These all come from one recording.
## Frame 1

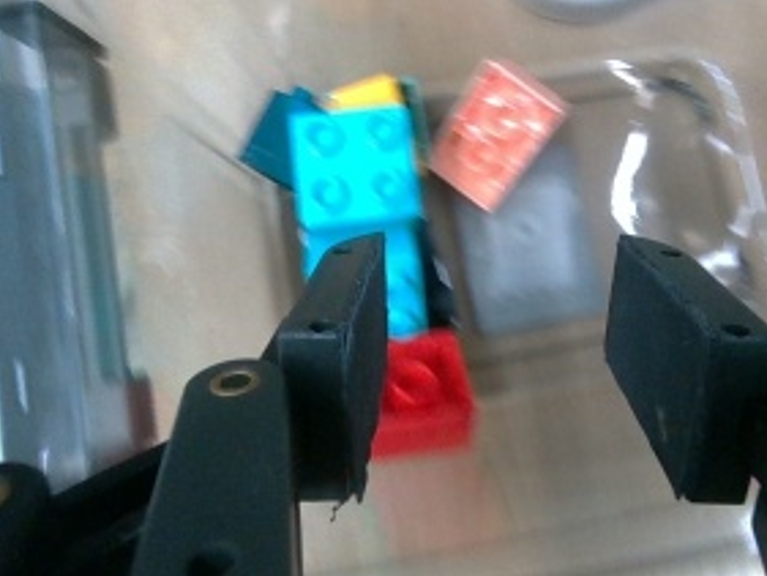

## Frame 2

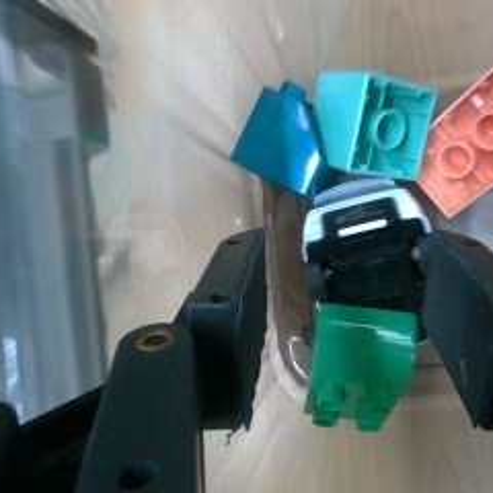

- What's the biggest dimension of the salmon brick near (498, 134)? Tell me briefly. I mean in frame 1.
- close to 2.0 in
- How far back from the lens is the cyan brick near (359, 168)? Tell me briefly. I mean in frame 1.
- Somewhere near 7.2 in.
